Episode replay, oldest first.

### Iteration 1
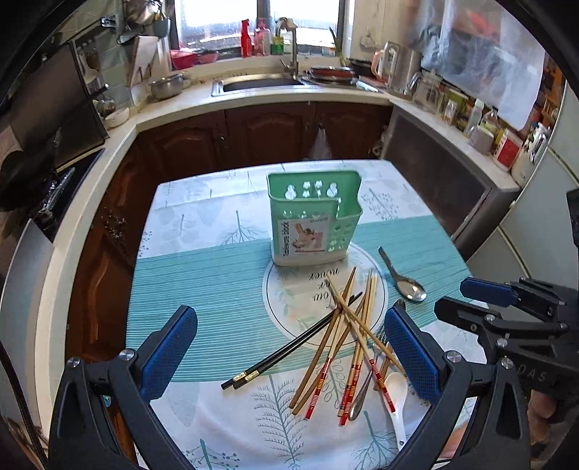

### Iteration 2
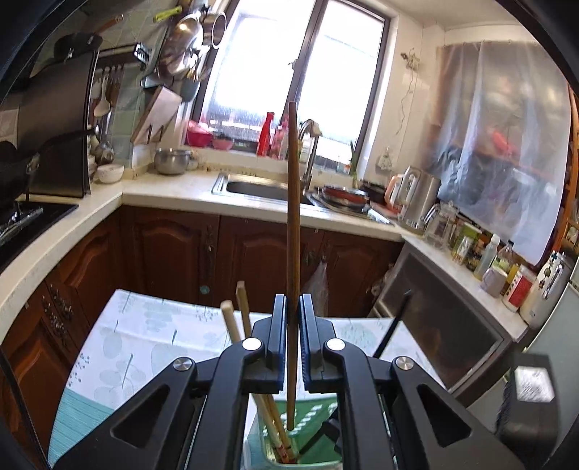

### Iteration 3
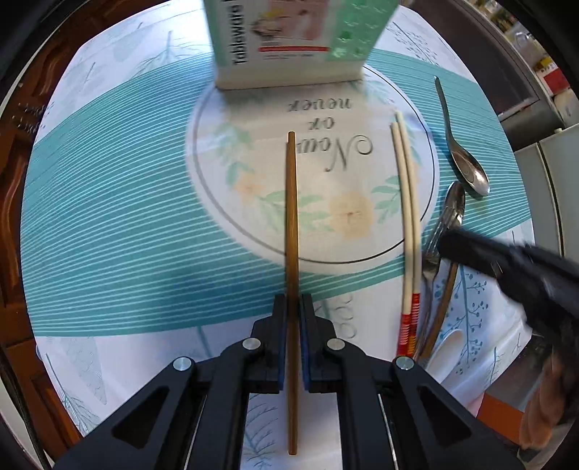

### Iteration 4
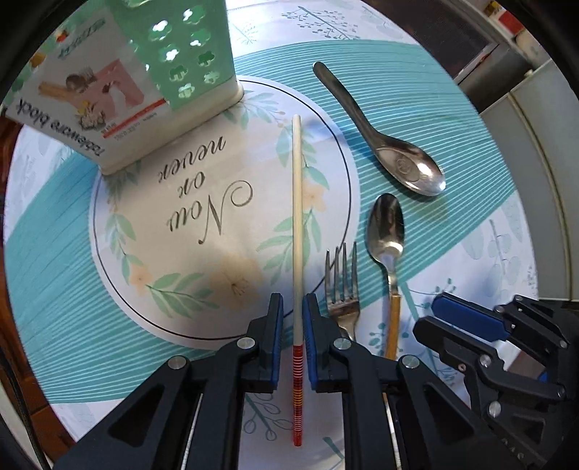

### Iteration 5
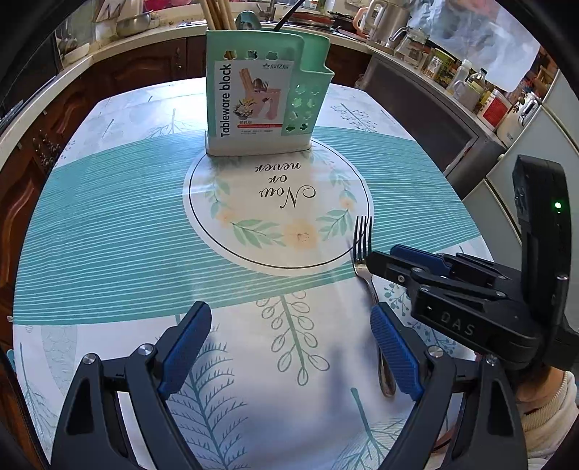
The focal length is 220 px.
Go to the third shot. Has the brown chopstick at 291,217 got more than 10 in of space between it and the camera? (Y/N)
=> N
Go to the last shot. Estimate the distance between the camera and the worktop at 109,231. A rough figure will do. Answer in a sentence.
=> The image puts the worktop at 109,231 at a depth of 6 in.
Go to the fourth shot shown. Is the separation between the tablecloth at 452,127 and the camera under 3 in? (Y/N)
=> N
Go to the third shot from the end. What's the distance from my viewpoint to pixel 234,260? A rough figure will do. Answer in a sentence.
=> Along the camera's viewing axis, pixel 234,260 is 5 in out.
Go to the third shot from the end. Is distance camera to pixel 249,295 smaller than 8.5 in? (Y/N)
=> Y
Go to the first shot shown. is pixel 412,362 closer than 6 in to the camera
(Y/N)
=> Y
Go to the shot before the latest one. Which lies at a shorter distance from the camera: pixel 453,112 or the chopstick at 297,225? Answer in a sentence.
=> Of pixel 453,112 and the chopstick at 297,225, the shallower in depth is the chopstick at 297,225.
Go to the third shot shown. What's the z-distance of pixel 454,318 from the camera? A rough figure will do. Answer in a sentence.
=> In camera coordinates, pixel 454,318 has a depth of 6 in.
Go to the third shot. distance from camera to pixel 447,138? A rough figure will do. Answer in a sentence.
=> The z-distance from the camera to pixel 447,138 is 6 in.
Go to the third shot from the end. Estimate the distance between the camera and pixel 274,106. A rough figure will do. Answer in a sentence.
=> The camera depth at pixel 274,106 is 6 in.
